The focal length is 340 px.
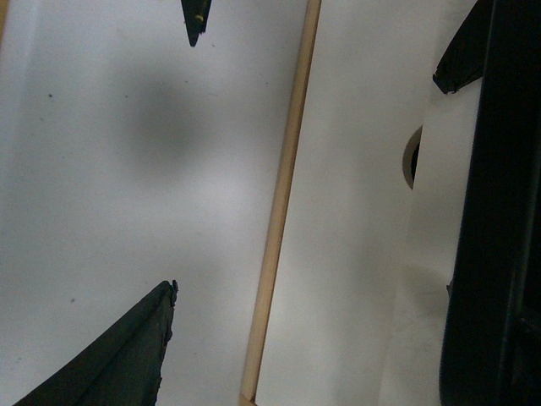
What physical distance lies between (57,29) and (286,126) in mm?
149

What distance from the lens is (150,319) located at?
8.5 cm

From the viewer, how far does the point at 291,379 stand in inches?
8.17

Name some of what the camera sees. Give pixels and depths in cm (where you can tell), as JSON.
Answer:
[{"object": "half-round notch", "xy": [412, 157]}, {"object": "handle", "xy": [490, 220], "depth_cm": 6.4}]

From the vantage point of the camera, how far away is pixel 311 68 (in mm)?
243

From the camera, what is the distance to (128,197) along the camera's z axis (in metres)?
0.190

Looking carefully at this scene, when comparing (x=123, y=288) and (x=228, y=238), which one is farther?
(x=228, y=238)

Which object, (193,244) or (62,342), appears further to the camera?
(193,244)

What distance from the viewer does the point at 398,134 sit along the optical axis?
0.171 metres

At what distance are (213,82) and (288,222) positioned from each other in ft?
0.345

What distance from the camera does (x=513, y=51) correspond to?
64mm

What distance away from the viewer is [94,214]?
0.179 m

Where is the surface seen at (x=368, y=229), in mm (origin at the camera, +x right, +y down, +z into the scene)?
(52, 12, 178)

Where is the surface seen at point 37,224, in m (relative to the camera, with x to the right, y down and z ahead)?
(-0.115, 0.009, 0.165)

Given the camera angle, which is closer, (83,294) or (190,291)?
(83,294)

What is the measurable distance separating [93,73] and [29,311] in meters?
0.125

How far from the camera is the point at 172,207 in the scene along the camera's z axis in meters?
0.204
